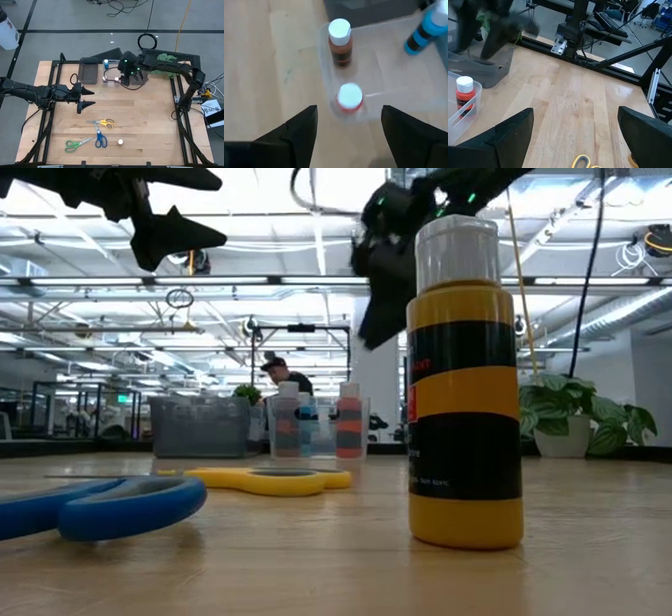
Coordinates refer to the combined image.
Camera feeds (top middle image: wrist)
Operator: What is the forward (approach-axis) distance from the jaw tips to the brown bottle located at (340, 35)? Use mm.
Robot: Roughly 81 millimeters ahead of the tips.
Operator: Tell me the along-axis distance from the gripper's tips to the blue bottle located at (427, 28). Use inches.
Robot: 4.6 inches ahead.
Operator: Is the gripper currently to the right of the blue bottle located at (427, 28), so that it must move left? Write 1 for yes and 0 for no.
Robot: 0
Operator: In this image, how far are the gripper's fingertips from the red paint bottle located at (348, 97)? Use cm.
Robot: It measures 4.2 centimeters.
